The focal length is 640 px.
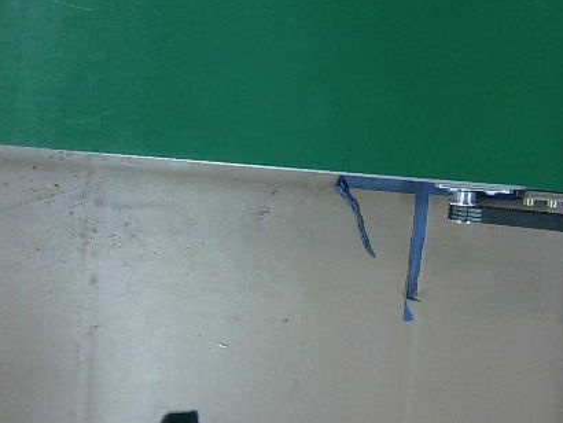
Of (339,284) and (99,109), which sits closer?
(99,109)

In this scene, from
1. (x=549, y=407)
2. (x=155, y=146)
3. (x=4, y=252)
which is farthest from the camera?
(x=4, y=252)

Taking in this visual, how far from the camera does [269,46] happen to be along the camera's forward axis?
401mm

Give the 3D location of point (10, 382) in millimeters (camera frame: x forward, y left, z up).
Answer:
(520, 209, -132)

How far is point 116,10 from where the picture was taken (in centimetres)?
41.3

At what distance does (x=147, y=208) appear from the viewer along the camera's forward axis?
493 millimetres

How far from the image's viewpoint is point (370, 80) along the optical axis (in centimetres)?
39.4

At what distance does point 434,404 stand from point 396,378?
35 mm

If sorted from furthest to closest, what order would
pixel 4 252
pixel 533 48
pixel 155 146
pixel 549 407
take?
pixel 4 252 → pixel 549 407 → pixel 155 146 → pixel 533 48

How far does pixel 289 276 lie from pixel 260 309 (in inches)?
1.32

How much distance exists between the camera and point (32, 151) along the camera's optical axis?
1.645 feet

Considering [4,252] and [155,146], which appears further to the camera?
[4,252]

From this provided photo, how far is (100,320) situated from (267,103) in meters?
0.223

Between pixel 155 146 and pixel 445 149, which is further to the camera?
pixel 155 146

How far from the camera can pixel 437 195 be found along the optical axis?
462mm

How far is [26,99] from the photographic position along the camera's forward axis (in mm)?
426

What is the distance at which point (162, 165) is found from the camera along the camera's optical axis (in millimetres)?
489

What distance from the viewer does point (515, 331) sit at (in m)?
0.463

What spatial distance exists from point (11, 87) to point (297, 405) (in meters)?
0.300

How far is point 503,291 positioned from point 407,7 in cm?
21.9

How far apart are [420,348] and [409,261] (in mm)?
66

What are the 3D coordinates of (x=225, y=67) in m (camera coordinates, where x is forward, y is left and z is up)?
(0.406, 0.035, 0.091)

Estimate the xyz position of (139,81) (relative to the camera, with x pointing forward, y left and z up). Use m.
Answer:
(0.414, 0.090, 0.083)
